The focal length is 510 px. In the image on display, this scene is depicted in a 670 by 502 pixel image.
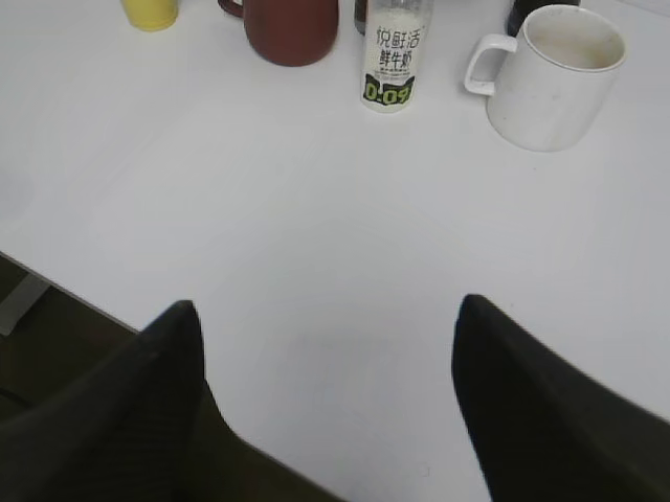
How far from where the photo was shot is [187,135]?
437 mm

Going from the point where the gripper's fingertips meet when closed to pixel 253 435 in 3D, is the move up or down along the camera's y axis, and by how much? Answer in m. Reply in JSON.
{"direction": "down", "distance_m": 0.099}

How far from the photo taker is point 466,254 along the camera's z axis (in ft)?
1.27

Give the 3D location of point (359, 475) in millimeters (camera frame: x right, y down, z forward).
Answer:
(13, 144, 306)

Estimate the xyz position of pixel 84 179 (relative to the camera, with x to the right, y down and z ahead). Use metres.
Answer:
(-0.201, -0.042, 0.410)

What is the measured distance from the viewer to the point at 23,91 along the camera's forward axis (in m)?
0.46

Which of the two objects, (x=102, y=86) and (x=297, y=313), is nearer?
(x=297, y=313)

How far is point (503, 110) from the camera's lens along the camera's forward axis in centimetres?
43.9

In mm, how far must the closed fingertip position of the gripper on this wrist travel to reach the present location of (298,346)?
231

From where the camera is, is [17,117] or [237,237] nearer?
[237,237]

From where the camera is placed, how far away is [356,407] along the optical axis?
1.069 feet

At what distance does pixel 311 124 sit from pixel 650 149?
296 mm

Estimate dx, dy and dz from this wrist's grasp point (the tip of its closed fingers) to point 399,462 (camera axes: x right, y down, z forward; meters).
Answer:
(0.038, 0.113, 0.189)

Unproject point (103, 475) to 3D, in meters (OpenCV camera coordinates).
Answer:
(-0.031, 0.032, 0.068)

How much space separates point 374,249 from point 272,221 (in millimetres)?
81

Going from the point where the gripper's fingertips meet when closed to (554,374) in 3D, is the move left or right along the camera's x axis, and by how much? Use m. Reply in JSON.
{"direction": "right", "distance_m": 0.037}

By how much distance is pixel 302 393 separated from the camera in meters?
0.33

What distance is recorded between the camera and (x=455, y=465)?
310mm

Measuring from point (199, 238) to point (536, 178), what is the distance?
27.6 cm

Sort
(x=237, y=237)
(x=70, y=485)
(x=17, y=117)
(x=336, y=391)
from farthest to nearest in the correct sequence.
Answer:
(x=17, y=117) → (x=237, y=237) → (x=336, y=391) → (x=70, y=485)

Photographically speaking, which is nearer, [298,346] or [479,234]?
[298,346]

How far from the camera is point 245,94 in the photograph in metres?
0.46

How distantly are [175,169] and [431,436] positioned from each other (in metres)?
0.28

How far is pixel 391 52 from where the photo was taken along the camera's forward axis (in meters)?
0.40

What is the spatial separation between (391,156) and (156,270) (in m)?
0.21

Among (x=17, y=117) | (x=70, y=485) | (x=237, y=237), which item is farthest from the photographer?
(x=17, y=117)

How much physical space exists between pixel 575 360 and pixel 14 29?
0.57 metres
